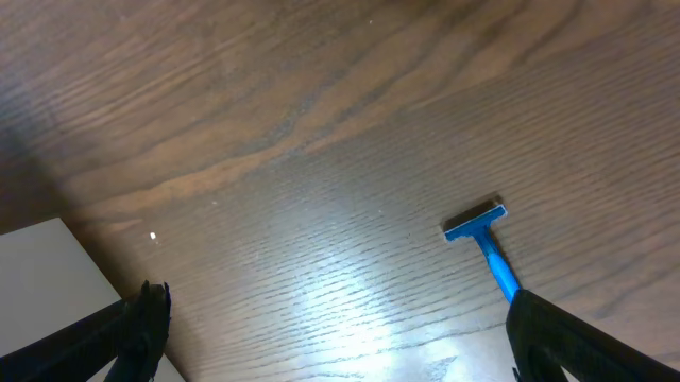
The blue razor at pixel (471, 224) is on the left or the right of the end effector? Should be right.
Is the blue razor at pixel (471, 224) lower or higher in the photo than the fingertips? In the photo, the blue razor at pixel (471, 224) appears higher than the fingertips.
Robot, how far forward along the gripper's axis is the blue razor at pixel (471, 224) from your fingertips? Close to 5.0 in.
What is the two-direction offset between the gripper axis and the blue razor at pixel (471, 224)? Go 3.5 in to the right and 1.7 in down.
